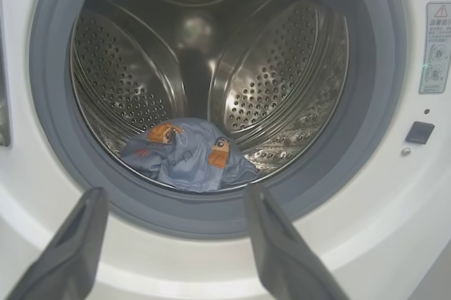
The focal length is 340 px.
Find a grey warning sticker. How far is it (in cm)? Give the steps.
Position in the image: (439, 9)
Endpoints: (434, 93), (442, 2)
Size in the image = √((442 - 434)² + (93 - 2)²) = 91 px
True size ≈ 7.7 cm
Distance = focal length × true size / size in the image = 340 × 7.7 / 91 = 28.8 cm
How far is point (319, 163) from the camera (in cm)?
35.4
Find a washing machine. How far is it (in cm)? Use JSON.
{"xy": [43, 19], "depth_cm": 25.8}
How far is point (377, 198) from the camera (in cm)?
35.5
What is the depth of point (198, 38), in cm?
60.6
